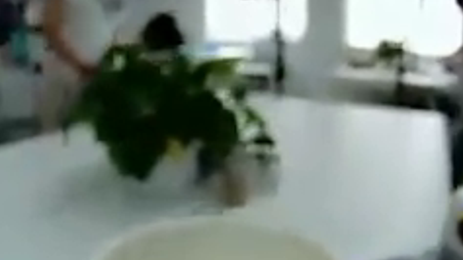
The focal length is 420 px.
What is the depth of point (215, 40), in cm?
570.2
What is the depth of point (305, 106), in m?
1.839
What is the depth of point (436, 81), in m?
2.914
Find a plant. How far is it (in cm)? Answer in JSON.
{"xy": [149, 104], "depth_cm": 73.0}
